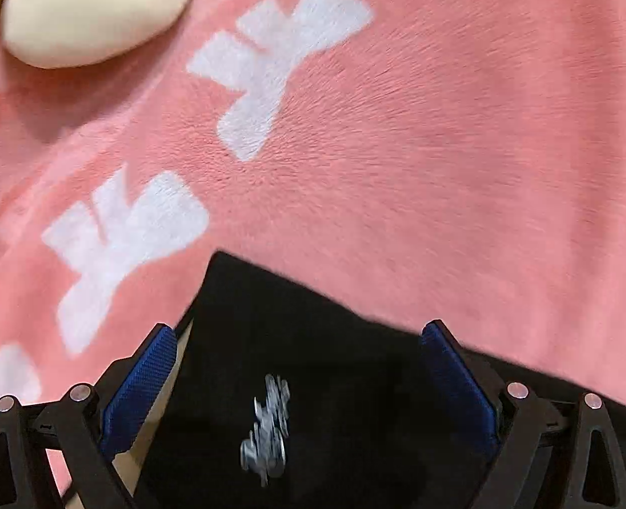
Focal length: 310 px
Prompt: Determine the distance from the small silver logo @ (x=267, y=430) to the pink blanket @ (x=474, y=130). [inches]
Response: The segment joining the small silver logo @ (x=267, y=430) and the pink blanket @ (x=474, y=130) has a length of 6.4 inches.

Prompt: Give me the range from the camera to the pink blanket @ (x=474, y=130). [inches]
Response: The pink blanket @ (x=474, y=130) sits 4.9 inches from the camera.

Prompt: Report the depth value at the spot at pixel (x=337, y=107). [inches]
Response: From the lens, the spot at pixel (x=337, y=107) is about 5.3 inches away.

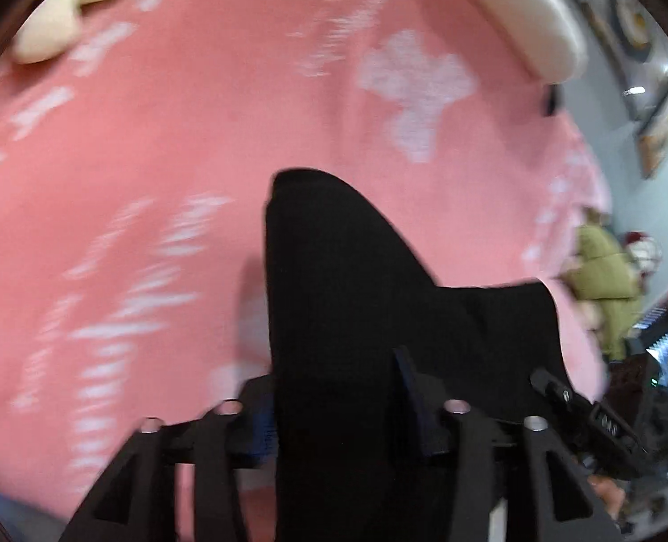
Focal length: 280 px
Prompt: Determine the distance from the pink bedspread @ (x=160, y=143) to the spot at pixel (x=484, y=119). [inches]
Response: The segment joining the pink bedspread @ (x=160, y=143) and the spot at pixel (x=484, y=119) has a length of 25.1 inches.

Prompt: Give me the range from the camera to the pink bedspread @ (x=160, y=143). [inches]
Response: The pink bedspread @ (x=160, y=143) sits 10.0 inches from the camera.

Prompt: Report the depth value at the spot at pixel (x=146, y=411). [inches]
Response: From the lens, the spot at pixel (x=146, y=411) is about 4.9 inches away.

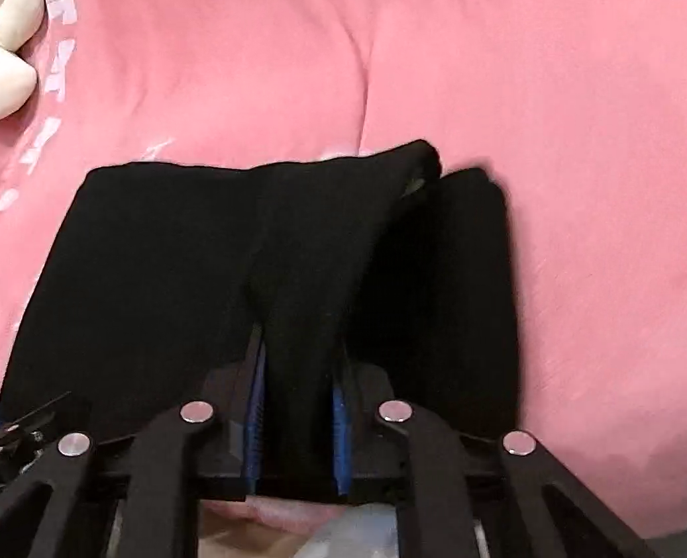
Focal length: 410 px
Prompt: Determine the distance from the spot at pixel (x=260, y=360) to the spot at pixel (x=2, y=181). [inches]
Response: The segment joining the spot at pixel (x=260, y=360) and the spot at pixel (x=2, y=181) has a length of 29.3 inches.

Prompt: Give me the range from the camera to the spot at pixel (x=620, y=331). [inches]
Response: The spot at pixel (x=620, y=331) sits 6.1 inches from the camera.

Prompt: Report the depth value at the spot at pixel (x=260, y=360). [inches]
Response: From the lens, the spot at pixel (x=260, y=360) is about 4.1 inches away.

